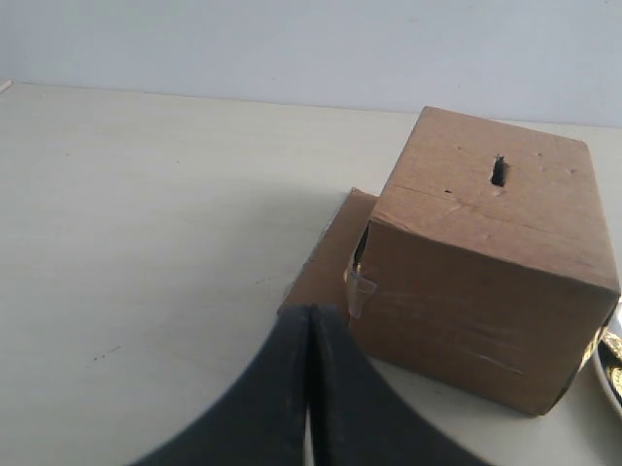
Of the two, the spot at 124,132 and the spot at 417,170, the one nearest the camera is the spot at 417,170.
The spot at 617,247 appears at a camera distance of 452 millimeters.
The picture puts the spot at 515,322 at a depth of 268 millimeters.
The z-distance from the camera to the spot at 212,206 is 448 millimeters.
